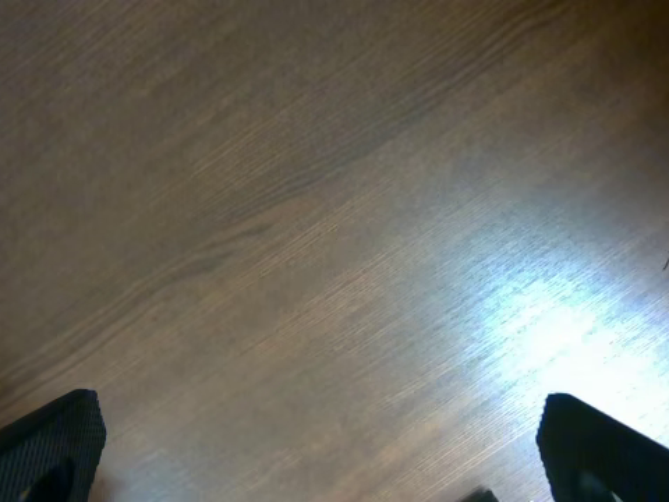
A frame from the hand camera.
What distance separates the spot at pixel [255, 278] from the camera? Tell me briefly.
About 14 in from the camera.

From the camera's point of view, is the spot at pixel [363, 77] or the spot at pixel [36, 449] farther away? Tell me briefly.
The spot at pixel [363, 77] sits farther back.

Let me know whether the spot at pixel [283, 205] is farther from the camera than 6 in.
yep

Work out how far the spot at pixel [357, 442] is from the camera's viewpoint. Tell me briefly.
Roughly 16 in from the viewpoint.

Estimate the true distance between the spot at pixel [255, 278] and the spot at pixel [363, 77]. Tell me briefly.
That's roughly 7 in.

Between the spot at pixel [36, 449] and the spot at pixel [357, 442], how far is it? Tell me briefly.
It comes to 14 in.

Depth reading at the spot at pixel [259, 410]? Tell me briefly.
Approximately 15 in.

